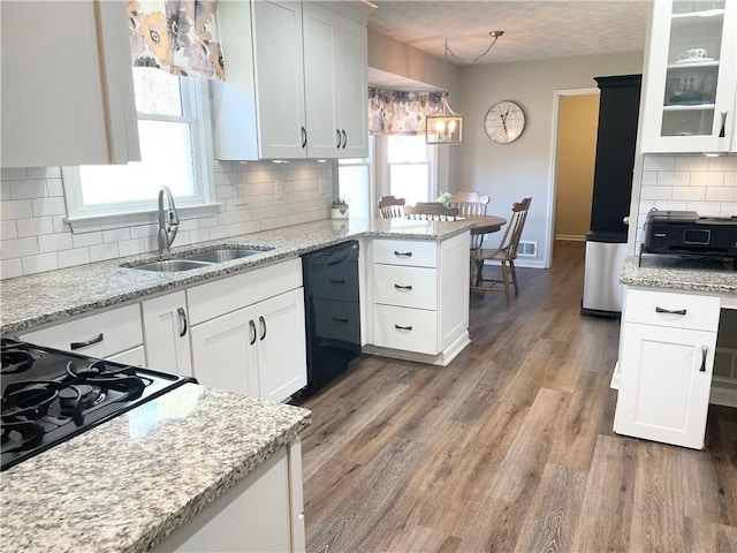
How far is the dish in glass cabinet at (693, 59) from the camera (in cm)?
255.5
